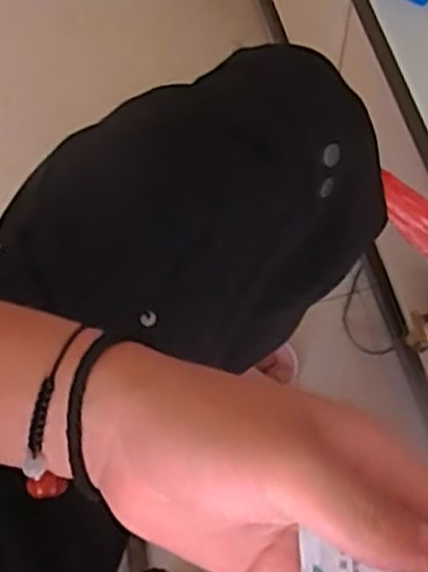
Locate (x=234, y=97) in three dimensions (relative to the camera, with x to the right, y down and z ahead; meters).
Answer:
(0.013, -0.121, 0.481)

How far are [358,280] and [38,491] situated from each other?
0.709 meters

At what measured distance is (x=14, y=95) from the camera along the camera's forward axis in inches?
41.32

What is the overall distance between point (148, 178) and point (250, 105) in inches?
3.13

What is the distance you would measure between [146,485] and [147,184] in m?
0.241

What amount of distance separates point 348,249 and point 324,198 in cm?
4.3

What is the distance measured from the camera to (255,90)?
482 mm

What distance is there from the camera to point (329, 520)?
0.751 ft

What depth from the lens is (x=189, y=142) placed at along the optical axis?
0.468m

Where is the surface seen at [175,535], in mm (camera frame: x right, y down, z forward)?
(-13, 84, 271)

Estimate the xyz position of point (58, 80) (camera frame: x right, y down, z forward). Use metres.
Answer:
(-0.216, -0.287, 1.061)

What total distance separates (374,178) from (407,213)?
0.070 metres

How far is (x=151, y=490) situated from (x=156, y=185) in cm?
24.1

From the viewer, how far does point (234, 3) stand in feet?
3.512

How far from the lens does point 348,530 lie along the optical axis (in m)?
0.228

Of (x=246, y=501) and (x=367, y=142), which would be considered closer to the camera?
(x=246, y=501)

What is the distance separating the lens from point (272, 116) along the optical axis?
472 millimetres

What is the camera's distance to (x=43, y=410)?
0.909 ft

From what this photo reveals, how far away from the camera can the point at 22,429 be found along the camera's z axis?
0.935 feet
